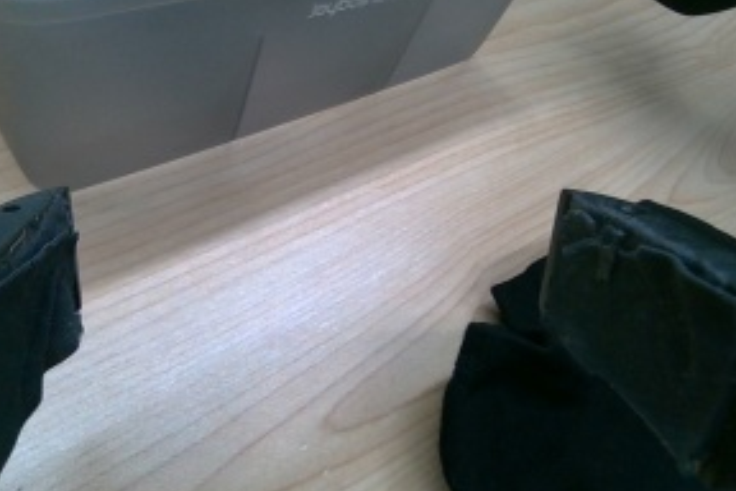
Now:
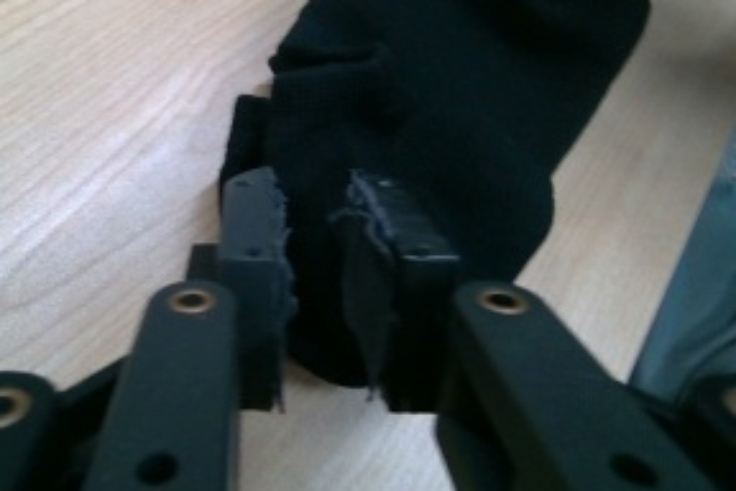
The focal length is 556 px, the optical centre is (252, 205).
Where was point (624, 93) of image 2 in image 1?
out of view
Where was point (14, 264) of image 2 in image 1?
[340, 396]
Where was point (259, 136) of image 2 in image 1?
[531, 332]
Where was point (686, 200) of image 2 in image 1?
out of view
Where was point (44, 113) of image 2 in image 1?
[363, 283]
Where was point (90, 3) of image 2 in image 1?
[395, 205]
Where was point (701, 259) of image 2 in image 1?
out of view
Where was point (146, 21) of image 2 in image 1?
[435, 224]
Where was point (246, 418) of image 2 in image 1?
out of view
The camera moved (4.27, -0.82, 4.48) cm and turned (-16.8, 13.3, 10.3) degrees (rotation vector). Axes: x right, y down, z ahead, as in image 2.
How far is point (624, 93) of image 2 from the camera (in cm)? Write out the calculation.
In image 1: out of view, so can't triangulate
Estimated depth ~ 20.6 cm
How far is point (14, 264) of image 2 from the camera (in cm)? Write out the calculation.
In image 1: (340, 396)
Lens distortion: small
Corrected for the turn = (340, 396) rotated by (16.8, -13.3, -10.3) degrees = (225, 219)
Parallax in x = 225 - 14 = 211 px
Pixels from centre = 225 - 252 = -27 px
Depth = (focal length * move right - pixels from centre * move ahead) / parallax = (556 * 4.27 - (-27) * 4.48) / 211 = (2374.12 - (-120.96)) / 211 = 2495.08 / 211 = 11.8 cm
